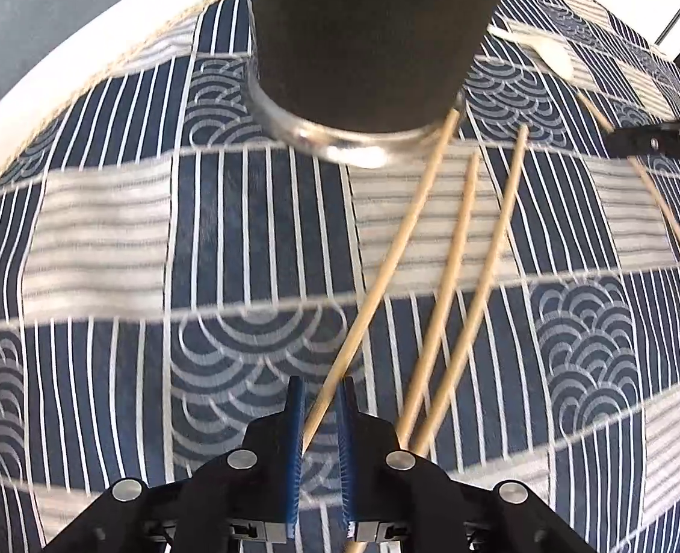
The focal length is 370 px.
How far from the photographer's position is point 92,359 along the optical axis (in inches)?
5.03

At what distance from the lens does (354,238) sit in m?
0.16

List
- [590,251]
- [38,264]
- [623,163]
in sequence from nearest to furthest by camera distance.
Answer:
1. [38,264]
2. [590,251]
3. [623,163]

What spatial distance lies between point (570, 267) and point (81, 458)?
25.2cm

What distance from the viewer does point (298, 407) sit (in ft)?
0.33

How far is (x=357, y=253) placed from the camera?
157 mm

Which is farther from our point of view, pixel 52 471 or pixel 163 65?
pixel 163 65

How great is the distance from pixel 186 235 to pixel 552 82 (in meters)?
0.28

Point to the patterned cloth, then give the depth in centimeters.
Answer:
(101, 278), 13.9 centimeters

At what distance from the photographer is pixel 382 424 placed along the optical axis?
9.6 centimetres

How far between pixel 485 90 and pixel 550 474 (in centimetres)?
22.3

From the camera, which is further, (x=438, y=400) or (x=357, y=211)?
(x=357, y=211)

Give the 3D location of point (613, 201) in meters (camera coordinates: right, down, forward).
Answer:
(0.181, -0.052, 0.192)

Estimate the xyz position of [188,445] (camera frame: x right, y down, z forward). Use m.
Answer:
(-0.058, 0.065, 0.124)

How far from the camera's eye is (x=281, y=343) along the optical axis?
0.464ft

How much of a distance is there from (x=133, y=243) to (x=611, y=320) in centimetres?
24.6

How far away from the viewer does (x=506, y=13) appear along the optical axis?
0.25 m

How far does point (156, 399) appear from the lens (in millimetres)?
128
